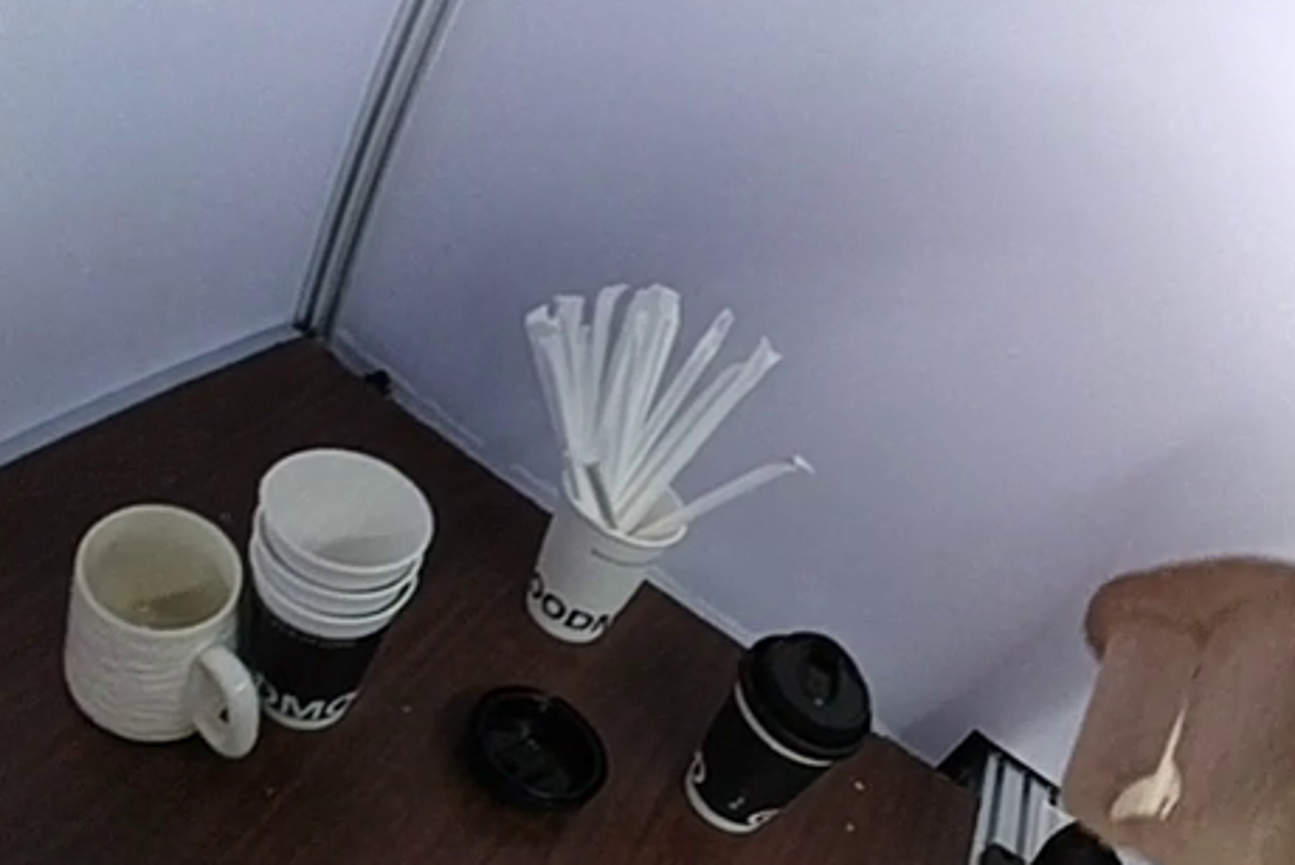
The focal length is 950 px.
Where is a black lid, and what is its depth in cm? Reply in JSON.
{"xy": [803, 683], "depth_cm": 54.8}
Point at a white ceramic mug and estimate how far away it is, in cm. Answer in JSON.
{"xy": [153, 669], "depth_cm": 39.2}
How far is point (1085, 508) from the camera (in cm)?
69.3
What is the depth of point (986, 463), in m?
0.700
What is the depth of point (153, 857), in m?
0.379
